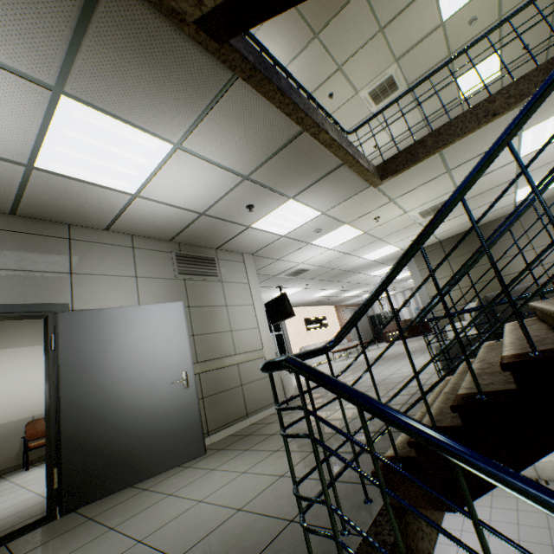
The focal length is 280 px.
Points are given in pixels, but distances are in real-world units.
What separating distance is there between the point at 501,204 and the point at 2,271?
32.7 feet

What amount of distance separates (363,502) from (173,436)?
2511 millimetres

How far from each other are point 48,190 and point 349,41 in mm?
6305

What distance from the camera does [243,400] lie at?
483 cm

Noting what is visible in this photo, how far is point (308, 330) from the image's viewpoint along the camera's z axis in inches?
621

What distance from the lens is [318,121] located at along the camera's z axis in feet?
9.87

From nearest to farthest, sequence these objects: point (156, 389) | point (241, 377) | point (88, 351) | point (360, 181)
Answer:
point (88, 351) → point (156, 389) → point (360, 181) → point (241, 377)

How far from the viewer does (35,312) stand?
3141mm

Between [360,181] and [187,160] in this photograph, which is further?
[360,181]

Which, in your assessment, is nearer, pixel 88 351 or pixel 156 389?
pixel 88 351

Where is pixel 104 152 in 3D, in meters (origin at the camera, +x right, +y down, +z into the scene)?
(-1.72, -1.24, 2.76)

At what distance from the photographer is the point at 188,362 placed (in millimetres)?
3785

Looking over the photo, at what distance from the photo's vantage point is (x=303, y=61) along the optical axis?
5.97 meters

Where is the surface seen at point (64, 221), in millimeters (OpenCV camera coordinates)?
(-2784, -731, 3629)

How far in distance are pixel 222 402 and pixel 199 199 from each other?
3195mm

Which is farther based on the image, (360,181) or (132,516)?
(360,181)

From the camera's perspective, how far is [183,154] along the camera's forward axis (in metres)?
3.03

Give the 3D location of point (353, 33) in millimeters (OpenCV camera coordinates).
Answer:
(1569, -4989, 5672)

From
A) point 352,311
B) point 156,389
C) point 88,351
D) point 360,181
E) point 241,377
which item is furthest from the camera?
point 352,311

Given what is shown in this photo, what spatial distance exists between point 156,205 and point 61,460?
3046 mm

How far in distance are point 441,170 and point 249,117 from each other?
11.9 ft

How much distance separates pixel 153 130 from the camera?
2.65 m

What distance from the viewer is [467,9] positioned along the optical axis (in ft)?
18.9
